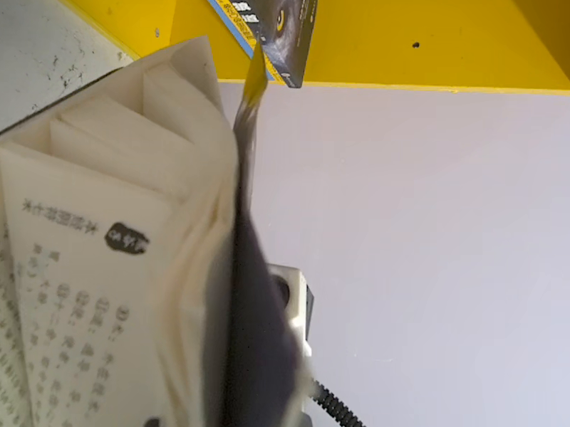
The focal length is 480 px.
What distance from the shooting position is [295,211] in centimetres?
73.3

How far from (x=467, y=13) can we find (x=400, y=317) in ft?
1.25

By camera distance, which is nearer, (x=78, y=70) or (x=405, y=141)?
(x=78, y=70)

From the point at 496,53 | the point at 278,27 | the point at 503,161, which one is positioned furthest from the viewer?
the point at 503,161

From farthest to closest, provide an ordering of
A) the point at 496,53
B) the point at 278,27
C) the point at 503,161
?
the point at 503,161, the point at 496,53, the point at 278,27

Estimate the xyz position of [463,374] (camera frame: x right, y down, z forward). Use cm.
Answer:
(21.5, 18.8, 67.9)

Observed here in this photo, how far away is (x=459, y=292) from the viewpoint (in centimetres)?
68.3

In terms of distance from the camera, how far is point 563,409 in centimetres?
65.4

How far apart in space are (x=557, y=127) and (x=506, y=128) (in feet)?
0.18

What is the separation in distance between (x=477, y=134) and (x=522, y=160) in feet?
0.20

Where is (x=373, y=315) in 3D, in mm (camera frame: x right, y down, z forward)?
(112, 128, 705)

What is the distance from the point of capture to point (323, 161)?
2.389ft

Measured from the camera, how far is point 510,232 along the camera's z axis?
673 mm

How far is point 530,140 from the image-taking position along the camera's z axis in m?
0.67

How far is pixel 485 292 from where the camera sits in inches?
26.63

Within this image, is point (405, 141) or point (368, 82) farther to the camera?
point (405, 141)

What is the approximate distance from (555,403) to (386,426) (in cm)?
19.6

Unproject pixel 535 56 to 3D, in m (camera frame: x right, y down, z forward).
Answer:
(0.203, -0.125, 0.440)

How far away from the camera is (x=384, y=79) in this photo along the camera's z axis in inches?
18.42

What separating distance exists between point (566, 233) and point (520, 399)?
0.20 m

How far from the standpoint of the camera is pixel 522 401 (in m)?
0.67

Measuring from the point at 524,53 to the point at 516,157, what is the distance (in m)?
0.26
